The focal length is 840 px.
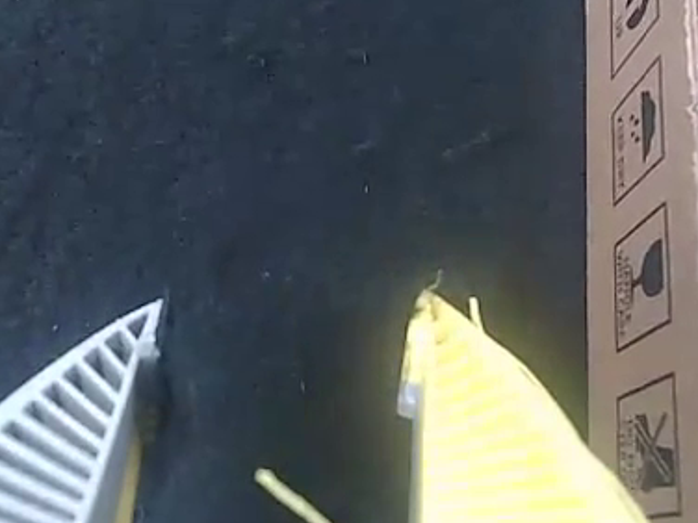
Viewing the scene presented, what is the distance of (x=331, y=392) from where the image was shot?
187mm

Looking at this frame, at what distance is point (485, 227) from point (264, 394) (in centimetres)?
6.7

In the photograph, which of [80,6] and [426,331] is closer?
[426,331]

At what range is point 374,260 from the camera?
0.659ft

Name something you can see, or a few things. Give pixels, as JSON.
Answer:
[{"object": "box", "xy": [643, 243]}]

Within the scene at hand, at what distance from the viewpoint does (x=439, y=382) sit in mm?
120

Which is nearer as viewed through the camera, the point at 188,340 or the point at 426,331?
the point at 426,331

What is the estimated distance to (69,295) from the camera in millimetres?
192

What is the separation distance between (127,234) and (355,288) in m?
0.057

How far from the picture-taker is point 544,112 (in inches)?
8.73

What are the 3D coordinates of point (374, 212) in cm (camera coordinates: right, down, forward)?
(0.6, -1.2, 20.7)

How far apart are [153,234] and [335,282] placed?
4.6cm

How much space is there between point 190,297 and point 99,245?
26 millimetres

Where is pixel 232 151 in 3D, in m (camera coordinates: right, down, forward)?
(-0.030, -0.028, 0.212)

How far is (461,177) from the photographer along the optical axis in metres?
0.212

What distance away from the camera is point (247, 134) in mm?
214

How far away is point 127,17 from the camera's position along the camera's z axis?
0.228 m
